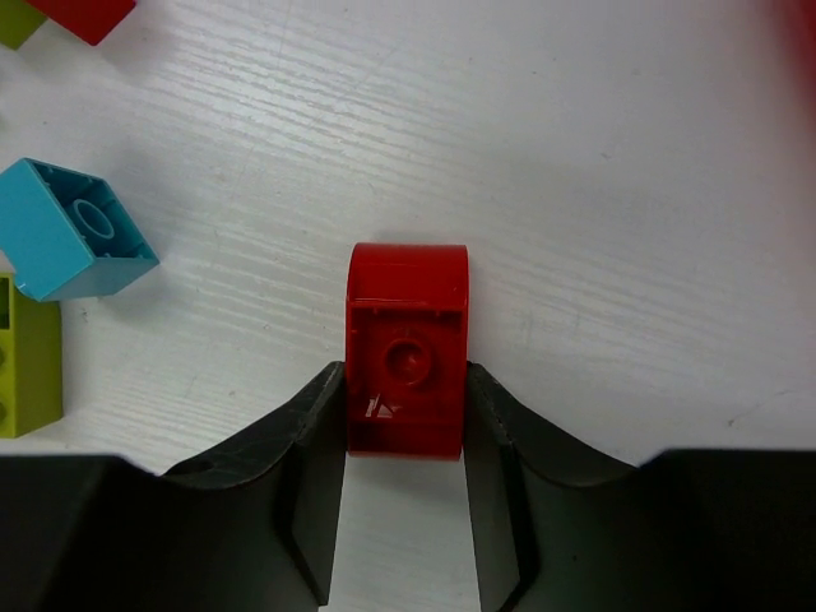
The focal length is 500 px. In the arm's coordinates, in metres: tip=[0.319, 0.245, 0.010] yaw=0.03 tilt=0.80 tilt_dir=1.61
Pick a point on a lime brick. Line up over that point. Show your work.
Lime brick: pixel (29, 324)
Where the gripper would land: (403, 374)
Error right in the picture ~ -0.109 m
Error up in the picture ~ 0.016 m
Picture right, in the arm's axes = (cos(yaw), sin(yaw)) = (cos(0.03), sin(0.03)) = (1.000, 0.030)
Picture up, in the arm's axes = (-sin(yaw), cos(yaw)) = (-0.030, 1.000)
Move = error right * picture right + error up * picture up = -0.109 * (1.000, 0.030) + 0.016 * (-0.030, 1.000) = (-0.109, 0.013) m
Goal = tip + move = (0.319, 0.245) + (-0.109, 0.013) = (0.210, 0.258) m
Distance to move = sqrt((-0.109)**2 + 0.013**2) = 0.110 m
Lined up before the move (within 0.02 m)? 0.110 >= 0.02, so no
